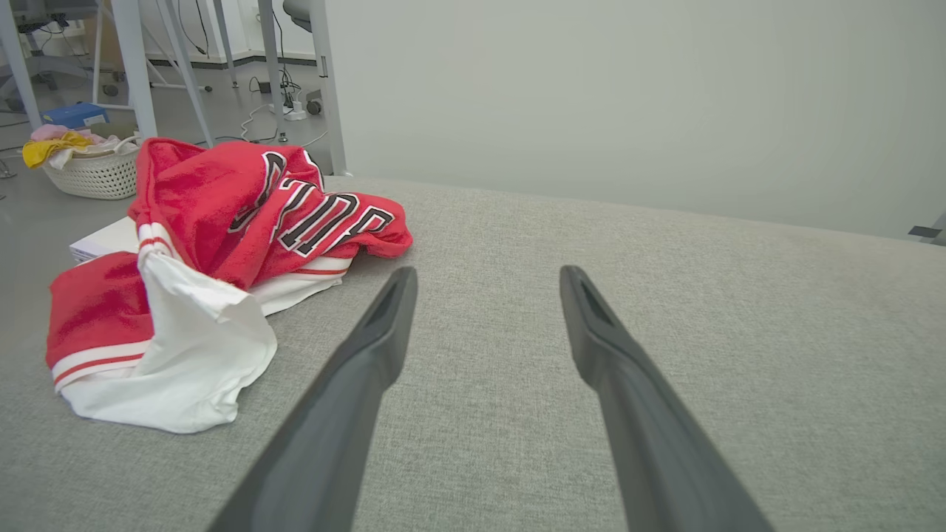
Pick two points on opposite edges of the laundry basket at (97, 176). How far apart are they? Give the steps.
True span ≈ 12.9 cm
Opposite edges: (91, 154), (104, 199)
Span in pixels = √((104 − 91)² + (199 − 154)²) = 47 px
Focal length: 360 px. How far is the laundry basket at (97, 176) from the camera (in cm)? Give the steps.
Depth = focal length × true span / span in pixels = 360 × 12.9 / 47 = 98.8 cm
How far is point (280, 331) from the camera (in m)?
0.248
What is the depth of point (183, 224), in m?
0.205
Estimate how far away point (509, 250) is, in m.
0.335
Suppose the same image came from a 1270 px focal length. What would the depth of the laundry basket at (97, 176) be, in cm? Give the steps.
Depth = focal length × true span / span in pixels = 1270 × 12.9 / 47 = 348.6 cm
